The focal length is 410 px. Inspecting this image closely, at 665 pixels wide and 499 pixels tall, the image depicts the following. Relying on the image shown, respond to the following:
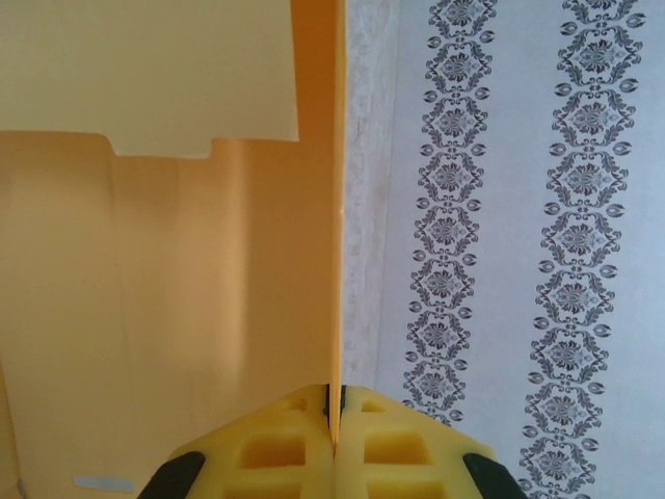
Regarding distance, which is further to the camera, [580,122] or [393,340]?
[393,340]

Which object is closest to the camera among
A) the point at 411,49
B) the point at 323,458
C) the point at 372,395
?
the point at 323,458

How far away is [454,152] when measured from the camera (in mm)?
449

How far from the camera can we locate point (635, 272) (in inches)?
15.42

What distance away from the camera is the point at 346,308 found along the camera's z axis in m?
0.381

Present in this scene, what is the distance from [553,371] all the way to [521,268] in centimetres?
11.2

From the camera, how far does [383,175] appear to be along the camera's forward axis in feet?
1.494

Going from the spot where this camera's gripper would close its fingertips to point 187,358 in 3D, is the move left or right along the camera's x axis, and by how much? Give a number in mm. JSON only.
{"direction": "left", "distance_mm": 54}

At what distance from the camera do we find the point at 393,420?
0.073 metres

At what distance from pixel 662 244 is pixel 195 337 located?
1.421 feet

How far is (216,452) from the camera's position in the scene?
6.3 cm

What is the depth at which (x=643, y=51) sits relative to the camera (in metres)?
0.381

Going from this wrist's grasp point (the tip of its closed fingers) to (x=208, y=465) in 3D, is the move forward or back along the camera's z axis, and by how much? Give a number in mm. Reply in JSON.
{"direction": "back", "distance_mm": 33}

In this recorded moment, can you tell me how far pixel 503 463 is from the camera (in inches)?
17.56

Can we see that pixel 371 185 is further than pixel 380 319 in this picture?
No

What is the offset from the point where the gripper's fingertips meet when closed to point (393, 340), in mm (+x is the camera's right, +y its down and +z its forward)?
(71, 67, 392)

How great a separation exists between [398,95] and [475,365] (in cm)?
31.8

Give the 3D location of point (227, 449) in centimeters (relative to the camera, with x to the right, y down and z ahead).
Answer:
(-1.7, 3.1, 6.4)

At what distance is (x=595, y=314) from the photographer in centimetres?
40.6

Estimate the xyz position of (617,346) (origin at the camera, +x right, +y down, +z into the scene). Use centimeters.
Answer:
(28.2, 9.2, 40.0)

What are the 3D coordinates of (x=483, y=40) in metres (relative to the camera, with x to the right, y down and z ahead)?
(0.161, -0.228, 0.433)

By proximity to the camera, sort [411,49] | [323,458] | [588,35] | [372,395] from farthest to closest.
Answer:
1. [411,49]
2. [588,35]
3. [372,395]
4. [323,458]

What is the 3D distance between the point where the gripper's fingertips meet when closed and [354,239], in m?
0.298

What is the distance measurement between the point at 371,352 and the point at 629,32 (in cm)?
41.0

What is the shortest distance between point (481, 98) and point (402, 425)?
0.440m

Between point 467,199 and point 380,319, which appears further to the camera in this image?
point 380,319
